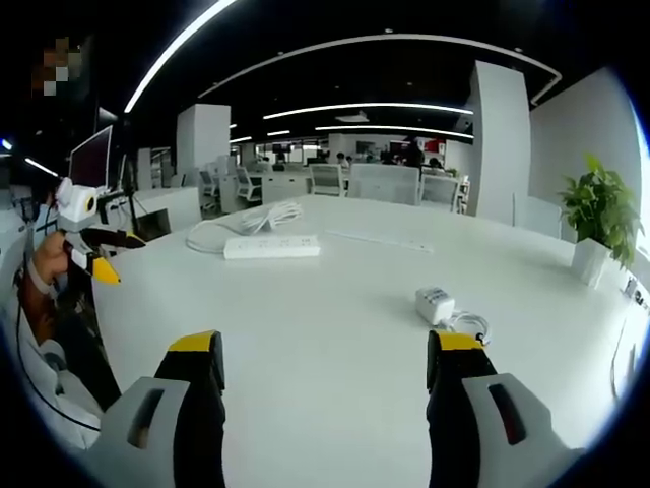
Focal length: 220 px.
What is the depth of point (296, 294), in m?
0.321
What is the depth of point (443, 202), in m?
2.067
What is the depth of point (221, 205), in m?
3.859
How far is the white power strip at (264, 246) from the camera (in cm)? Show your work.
Real span ≈ 20.2 cm
Opposite edges: (224, 248), (319, 245)
Span in the image = sqrt((319 - 224)^2 + (248 - 245)^2) = 95 px
Distance from the camera = focal length * real span / span in the image = 220 * 20.2 / 95 = 46.8 cm
